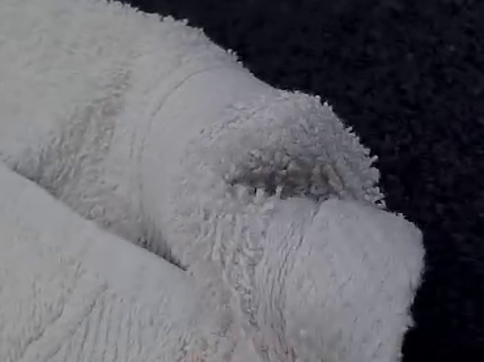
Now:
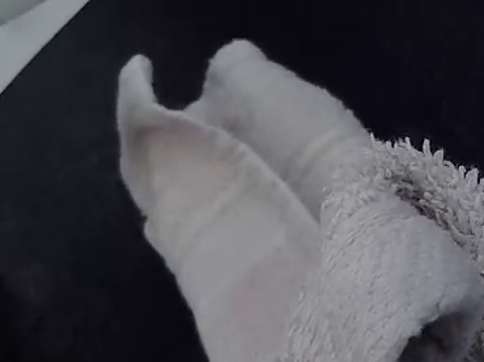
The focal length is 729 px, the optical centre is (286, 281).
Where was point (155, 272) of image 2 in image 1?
out of view
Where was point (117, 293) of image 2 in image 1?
out of view
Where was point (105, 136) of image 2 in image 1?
out of view
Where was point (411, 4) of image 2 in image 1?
out of view
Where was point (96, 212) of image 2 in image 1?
out of view
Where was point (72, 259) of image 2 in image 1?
out of view
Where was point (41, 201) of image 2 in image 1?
out of view
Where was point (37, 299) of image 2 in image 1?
out of view
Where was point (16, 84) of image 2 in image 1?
out of view
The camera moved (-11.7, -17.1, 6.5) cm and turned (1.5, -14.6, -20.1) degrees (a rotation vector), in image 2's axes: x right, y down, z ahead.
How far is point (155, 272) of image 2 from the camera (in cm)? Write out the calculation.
In image 1: out of view, so can't triangulate
Estimated depth: about 29.7 cm
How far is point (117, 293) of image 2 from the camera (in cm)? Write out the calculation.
In image 1: out of view, so can't triangulate
Estimated depth: about 30.5 cm
